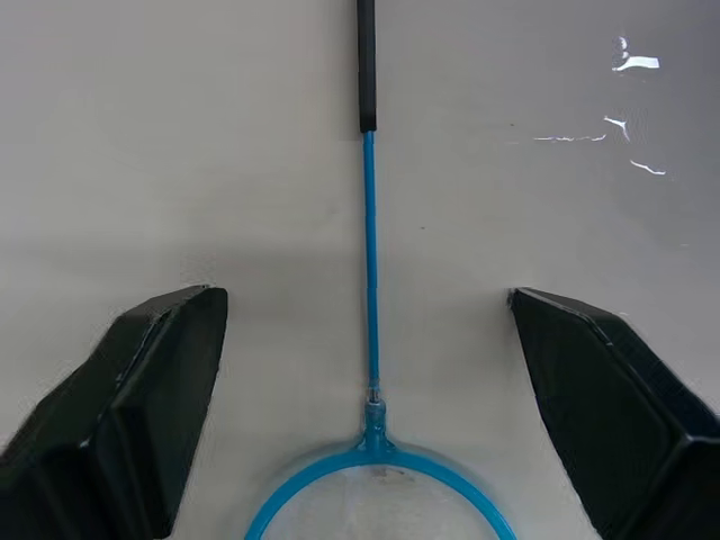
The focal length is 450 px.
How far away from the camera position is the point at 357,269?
0.334ft

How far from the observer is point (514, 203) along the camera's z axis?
98 millimetres

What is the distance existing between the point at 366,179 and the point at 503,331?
0.05m

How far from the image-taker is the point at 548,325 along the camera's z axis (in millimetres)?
82

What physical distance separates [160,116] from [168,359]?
6.1cm

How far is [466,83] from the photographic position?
95 mm

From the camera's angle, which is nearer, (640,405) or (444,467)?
(640,405)

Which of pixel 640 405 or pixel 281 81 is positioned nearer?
pixel 640 405

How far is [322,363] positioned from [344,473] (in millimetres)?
27

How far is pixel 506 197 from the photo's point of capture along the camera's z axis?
98 millimetres

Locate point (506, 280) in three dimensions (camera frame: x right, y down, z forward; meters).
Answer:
(0.034, 0.002, 0.100)

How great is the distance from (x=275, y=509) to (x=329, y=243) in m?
0.07

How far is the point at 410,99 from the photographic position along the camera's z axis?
95 mm

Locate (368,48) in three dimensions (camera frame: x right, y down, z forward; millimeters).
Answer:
(2, -47, 93)

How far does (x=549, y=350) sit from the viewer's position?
0.08m

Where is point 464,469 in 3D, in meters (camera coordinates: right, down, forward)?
(0.025, 0.047, 0.105)

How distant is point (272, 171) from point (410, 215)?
3.2 centimetres

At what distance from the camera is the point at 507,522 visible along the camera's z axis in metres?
0.10

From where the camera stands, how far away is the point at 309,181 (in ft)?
0.33

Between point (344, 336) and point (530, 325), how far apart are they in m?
0.04

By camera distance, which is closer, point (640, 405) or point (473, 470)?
point (640, 405)
